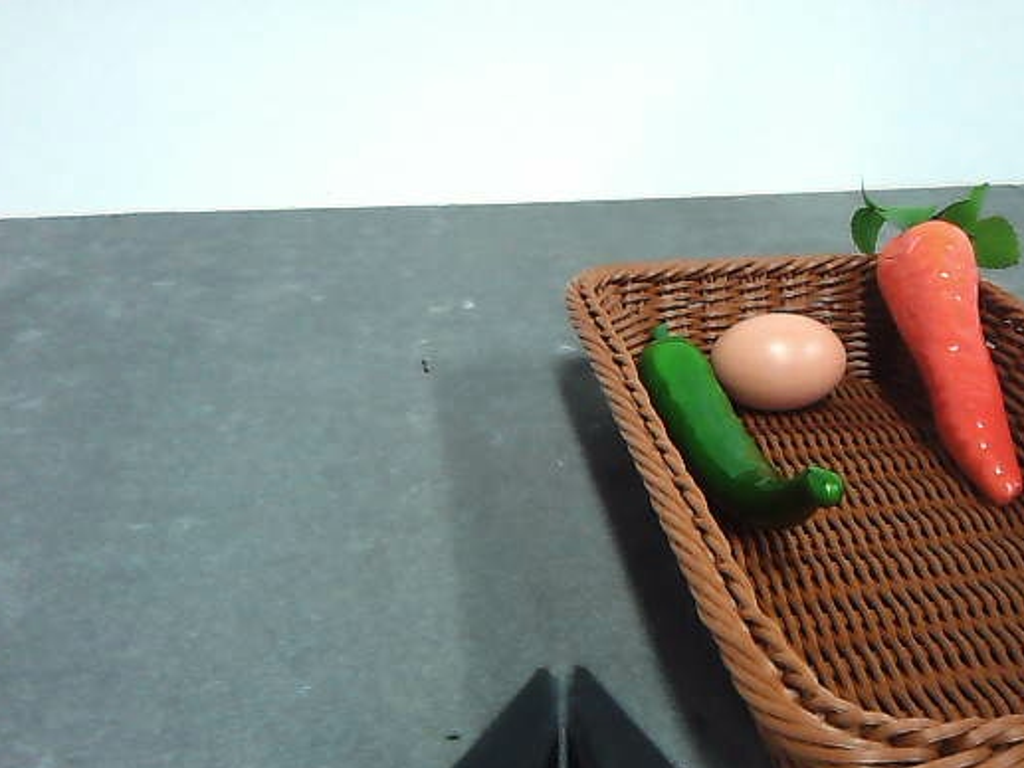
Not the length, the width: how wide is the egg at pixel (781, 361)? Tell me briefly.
Around 5.9 centimeters, I'd say.
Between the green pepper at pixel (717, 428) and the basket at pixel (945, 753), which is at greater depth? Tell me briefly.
The green pepper is further away.
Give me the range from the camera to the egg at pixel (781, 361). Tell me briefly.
Roughly 38.7 centimeters from the viewpoint.
